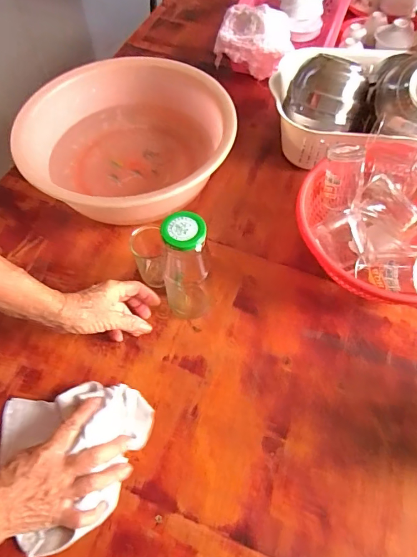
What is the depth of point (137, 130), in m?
0.607
